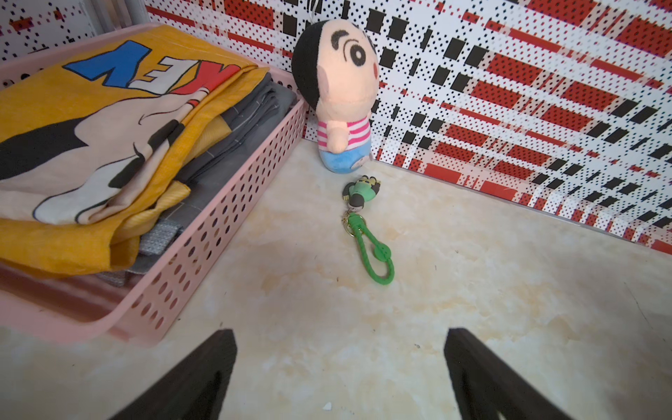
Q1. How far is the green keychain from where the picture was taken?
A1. about 32.2 centimeters

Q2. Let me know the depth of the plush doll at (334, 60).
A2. about 24.5 centimeters

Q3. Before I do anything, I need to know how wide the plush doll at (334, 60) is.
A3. about 8.5 centimeters

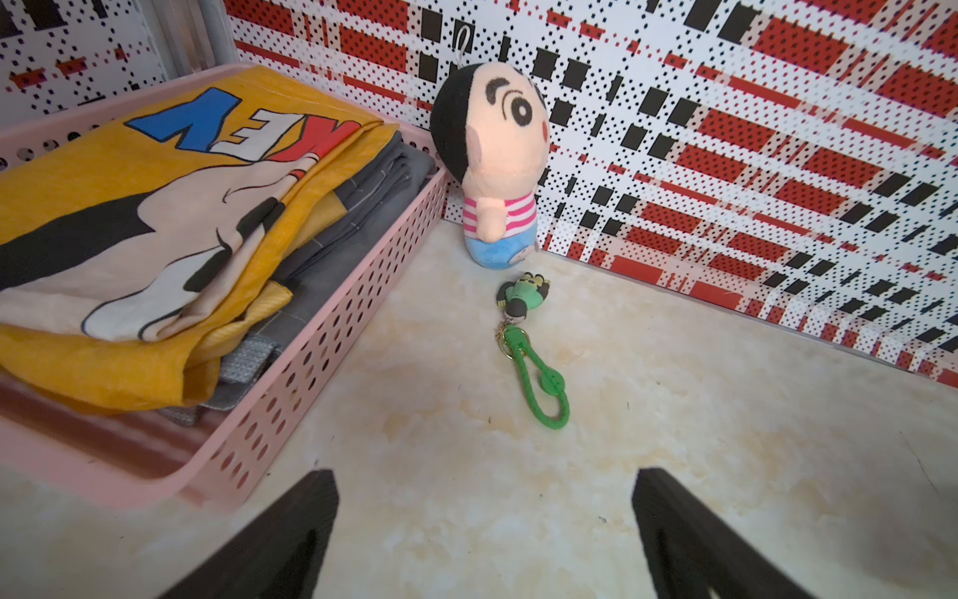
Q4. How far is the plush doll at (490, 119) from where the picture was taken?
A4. about 25.7 centimeters

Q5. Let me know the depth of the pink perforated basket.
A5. about 19.8 centimeters

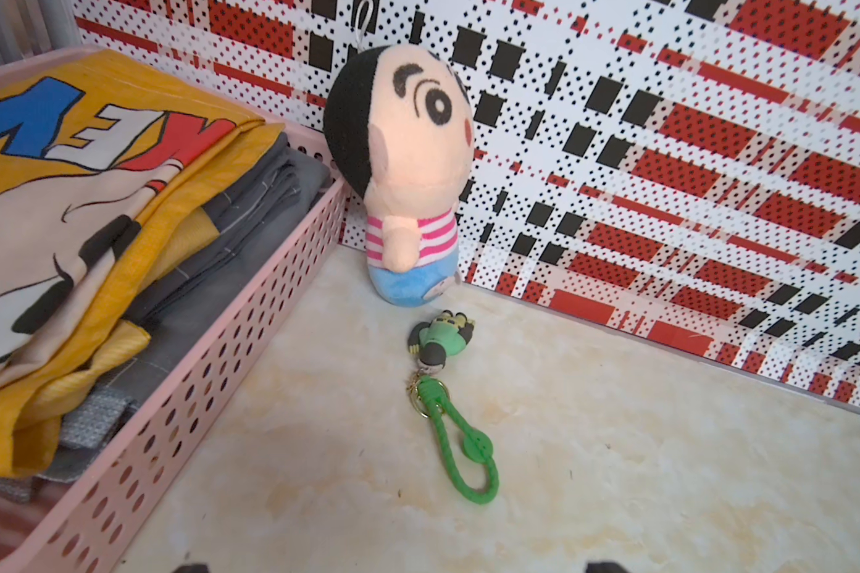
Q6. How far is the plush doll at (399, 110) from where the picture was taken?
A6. about 25.2 centimeters

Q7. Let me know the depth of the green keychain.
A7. about 32.7 centimeters

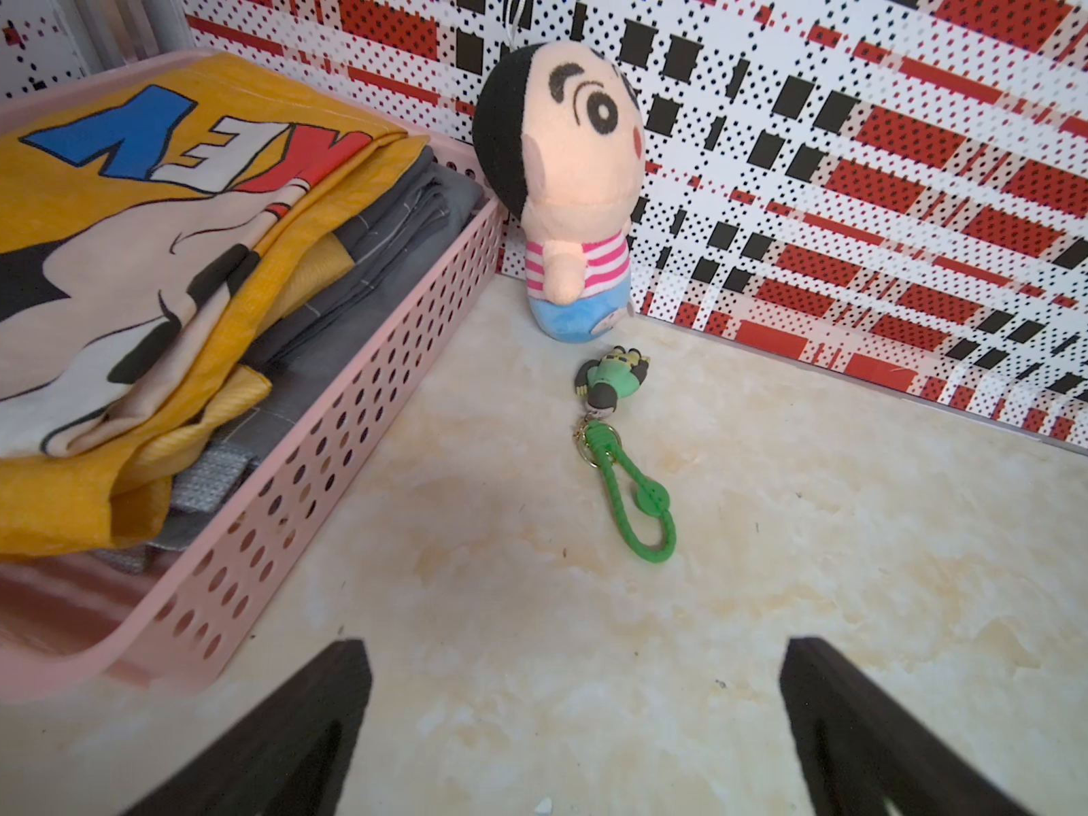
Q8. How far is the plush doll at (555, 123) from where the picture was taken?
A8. about 24.2 centimeters

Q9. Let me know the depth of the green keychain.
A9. about 31.9 centimeters

